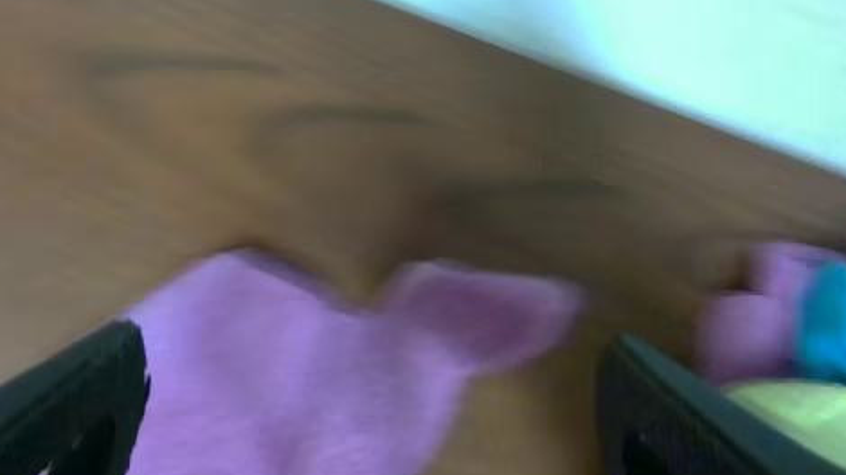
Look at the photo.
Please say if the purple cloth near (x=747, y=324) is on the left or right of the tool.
right
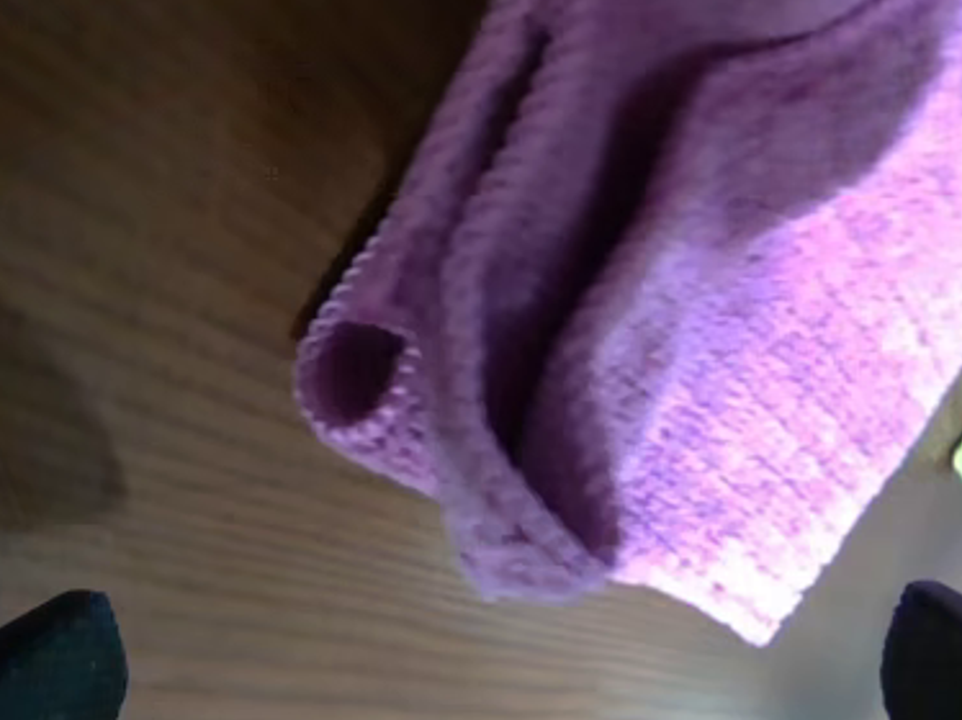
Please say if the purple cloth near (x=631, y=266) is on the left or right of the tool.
right
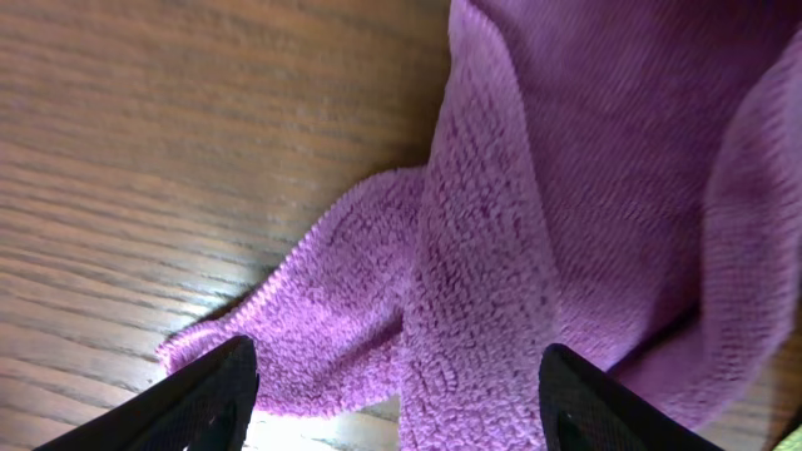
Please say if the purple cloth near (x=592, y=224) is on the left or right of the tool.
right
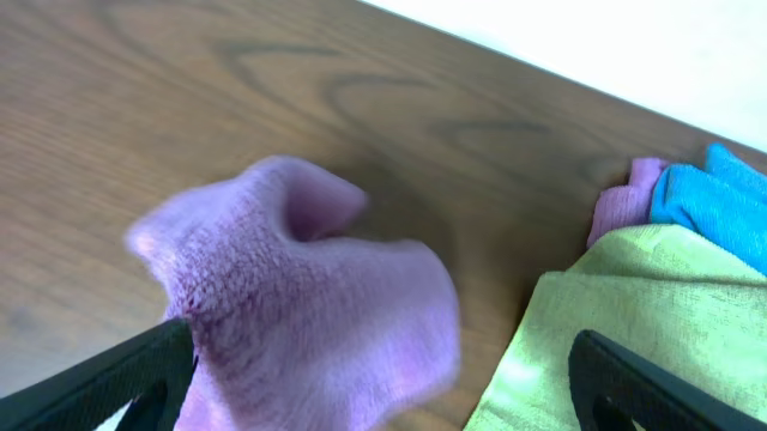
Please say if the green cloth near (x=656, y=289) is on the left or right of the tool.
right
